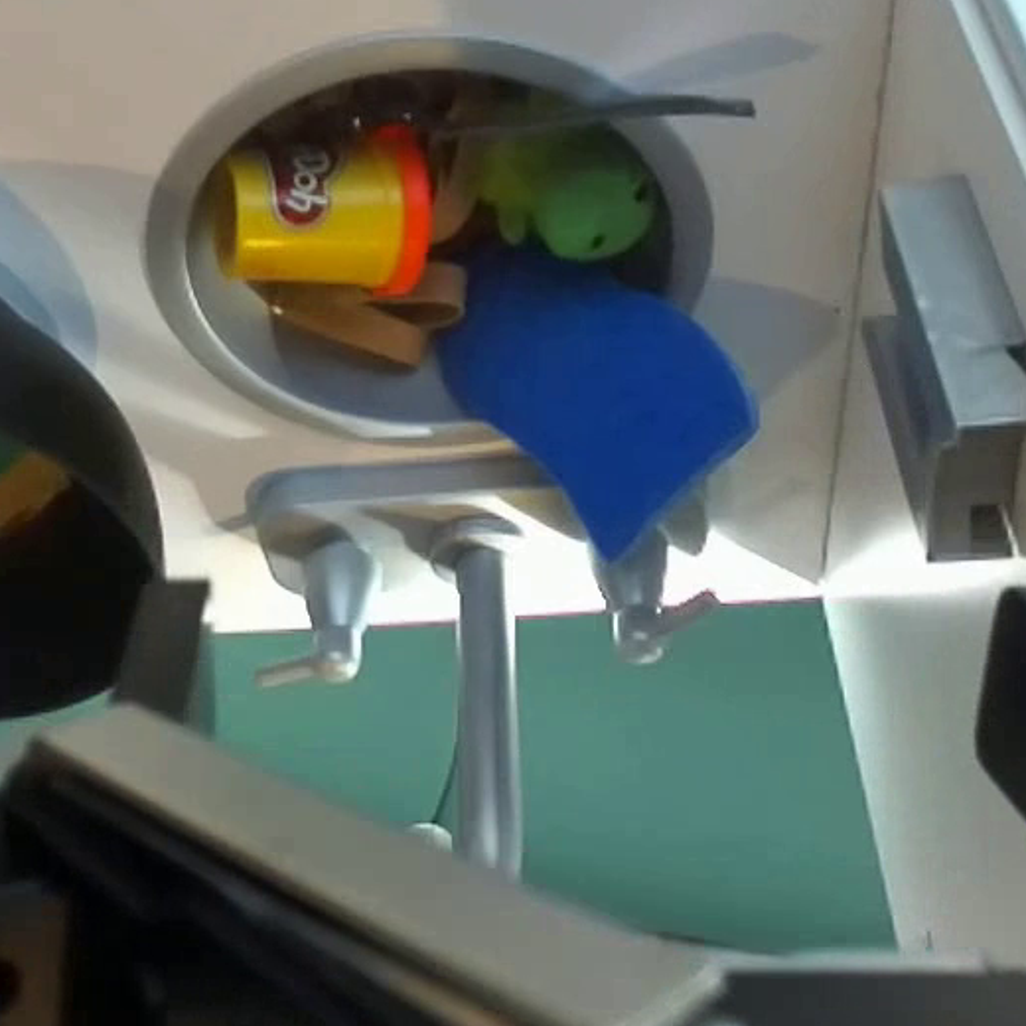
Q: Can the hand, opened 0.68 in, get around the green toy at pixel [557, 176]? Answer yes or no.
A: No
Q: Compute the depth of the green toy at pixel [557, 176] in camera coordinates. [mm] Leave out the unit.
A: 407
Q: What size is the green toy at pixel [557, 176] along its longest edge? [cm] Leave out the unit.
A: 5
